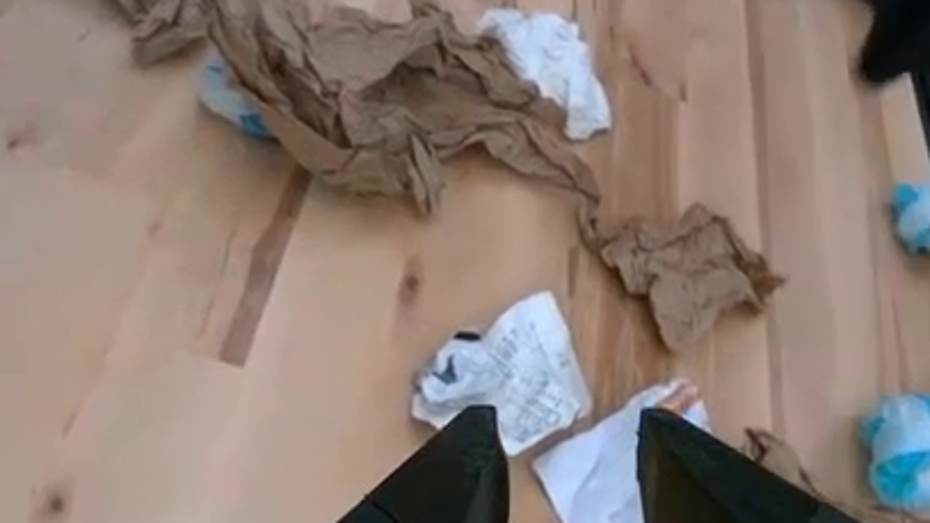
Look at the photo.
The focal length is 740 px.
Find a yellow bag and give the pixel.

Not found.

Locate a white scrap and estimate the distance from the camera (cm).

(512, 366), 28 centimeters

